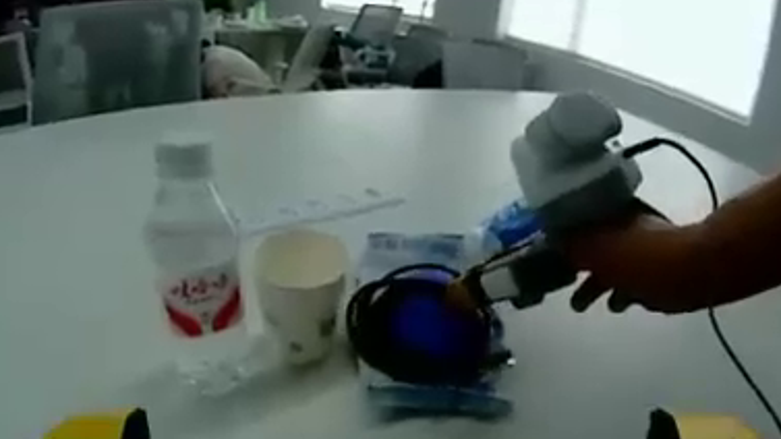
Measured along its longest side, the paper cup at pixel x=301, y=261 is about 10.1 centimetres.
The camera sees the paper cup at pixel x=301, y=261 at a depth of 31.4 centimetres.
